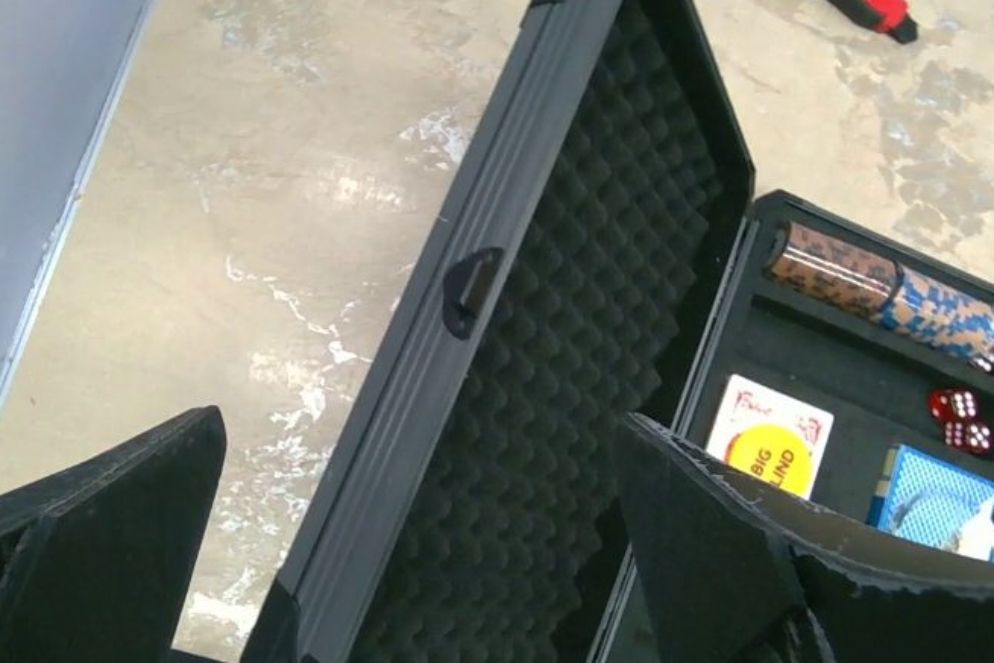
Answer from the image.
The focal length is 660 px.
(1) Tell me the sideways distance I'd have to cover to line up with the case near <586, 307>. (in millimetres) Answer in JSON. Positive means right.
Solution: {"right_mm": 70}
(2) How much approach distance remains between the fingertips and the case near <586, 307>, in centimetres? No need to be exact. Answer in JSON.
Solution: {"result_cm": 12}
